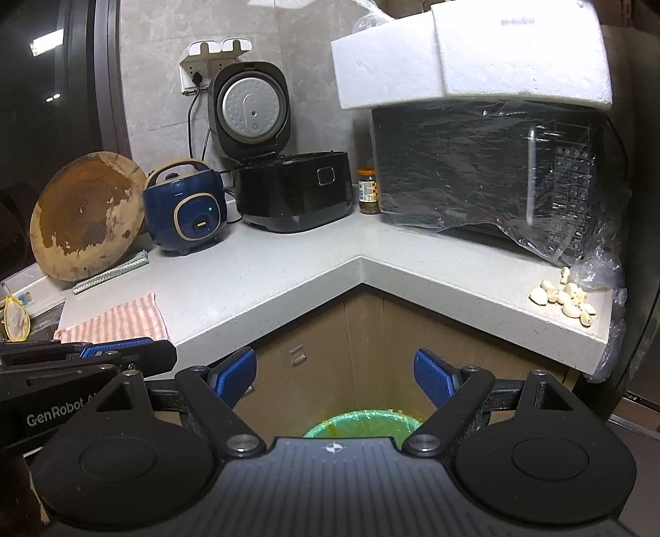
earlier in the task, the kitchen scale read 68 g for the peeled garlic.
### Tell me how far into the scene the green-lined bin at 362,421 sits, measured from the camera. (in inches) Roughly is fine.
Maybe 25 in.

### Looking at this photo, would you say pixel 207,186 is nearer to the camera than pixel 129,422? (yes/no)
No

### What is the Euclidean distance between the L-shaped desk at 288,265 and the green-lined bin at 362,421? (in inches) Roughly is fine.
It comes to 15 in.

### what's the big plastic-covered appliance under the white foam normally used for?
it's normally used for heating up or cooking food.

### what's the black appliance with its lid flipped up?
a rice cooker

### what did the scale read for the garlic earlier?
68 g

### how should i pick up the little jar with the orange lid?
grip it gently around its sides, keep it upright

